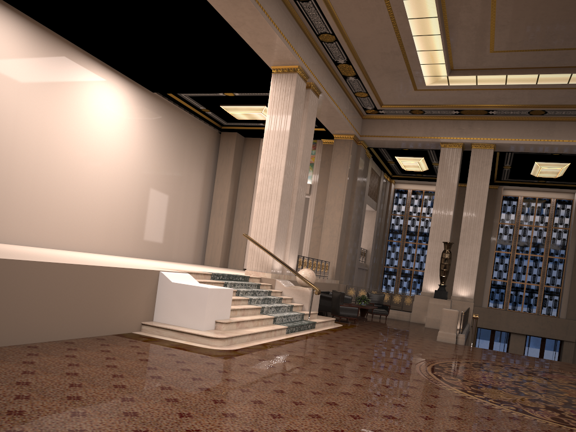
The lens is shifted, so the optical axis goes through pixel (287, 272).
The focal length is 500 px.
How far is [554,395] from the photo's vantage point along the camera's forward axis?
6925 millimetres

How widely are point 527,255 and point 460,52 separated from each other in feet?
42.4

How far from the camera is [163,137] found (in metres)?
16.8

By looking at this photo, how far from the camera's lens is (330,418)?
4.36m

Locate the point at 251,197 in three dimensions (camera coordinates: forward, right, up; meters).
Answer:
(19.98, -1.46, 3.03)

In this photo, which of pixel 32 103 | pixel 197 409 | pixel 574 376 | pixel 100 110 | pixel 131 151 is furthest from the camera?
pixel 131 151

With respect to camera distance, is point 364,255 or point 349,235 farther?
point 364,255

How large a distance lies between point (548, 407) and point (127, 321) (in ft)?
19.0

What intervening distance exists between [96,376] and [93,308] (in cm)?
215

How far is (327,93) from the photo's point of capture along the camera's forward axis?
47.1 feet

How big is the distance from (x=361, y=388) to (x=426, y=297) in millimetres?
11987

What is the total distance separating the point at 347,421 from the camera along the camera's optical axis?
4.36 m

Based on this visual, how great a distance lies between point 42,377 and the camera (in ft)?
14.7

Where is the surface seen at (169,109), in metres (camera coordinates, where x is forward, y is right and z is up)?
(16.92, -4.04, 5.56)

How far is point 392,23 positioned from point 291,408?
10.4 m

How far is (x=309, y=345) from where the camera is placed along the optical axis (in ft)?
28.0

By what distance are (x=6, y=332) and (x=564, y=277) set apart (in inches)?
890

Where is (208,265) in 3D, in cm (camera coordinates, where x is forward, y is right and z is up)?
(1976, -315, 31)

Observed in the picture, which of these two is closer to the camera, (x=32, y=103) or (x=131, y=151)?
(x=32, y=103)

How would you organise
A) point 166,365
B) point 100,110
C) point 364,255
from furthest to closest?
point 364,255, point 100,110, point 166,365

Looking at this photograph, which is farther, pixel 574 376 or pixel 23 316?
pixel 574 376

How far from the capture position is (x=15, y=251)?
802 centimetres

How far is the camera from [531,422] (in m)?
5.20
